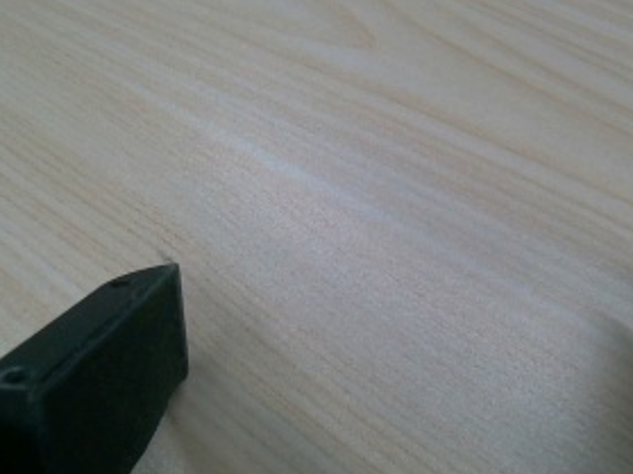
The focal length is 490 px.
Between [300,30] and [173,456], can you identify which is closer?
[173,456]

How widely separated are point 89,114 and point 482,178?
0.337ft

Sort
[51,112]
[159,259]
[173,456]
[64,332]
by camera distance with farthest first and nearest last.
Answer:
[51,112]
[159,259]
[173,456]
[64,332]

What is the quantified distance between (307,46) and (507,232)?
0.256ft

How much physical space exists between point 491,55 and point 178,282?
10.6 centimetres

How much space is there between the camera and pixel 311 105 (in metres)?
0.13

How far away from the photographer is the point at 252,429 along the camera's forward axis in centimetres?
9.4

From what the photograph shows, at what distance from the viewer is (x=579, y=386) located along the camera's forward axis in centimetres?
9.1

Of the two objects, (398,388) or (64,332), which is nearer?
(64,332)

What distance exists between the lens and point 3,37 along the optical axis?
154 millimetres

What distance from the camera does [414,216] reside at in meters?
0.11

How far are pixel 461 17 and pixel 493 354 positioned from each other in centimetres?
10.2

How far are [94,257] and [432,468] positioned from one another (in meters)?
0.09

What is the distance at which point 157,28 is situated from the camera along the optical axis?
15.1cm

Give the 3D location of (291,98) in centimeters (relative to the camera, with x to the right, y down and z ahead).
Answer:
(-0.6, -3.7, 13.3)

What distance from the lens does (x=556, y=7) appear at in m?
0.14

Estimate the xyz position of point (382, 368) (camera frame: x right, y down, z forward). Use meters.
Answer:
(0.013, 0.026, 0.097)

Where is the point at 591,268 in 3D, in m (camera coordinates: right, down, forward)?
(0.060, 0.007, 0.102)

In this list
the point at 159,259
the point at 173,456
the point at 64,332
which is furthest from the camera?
the point at 159,259

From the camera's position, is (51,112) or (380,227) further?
(51,112)

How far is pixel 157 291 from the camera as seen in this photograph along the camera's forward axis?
77mm

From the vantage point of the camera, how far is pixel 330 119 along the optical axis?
12.9 cm

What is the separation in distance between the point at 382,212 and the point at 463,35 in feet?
0.21
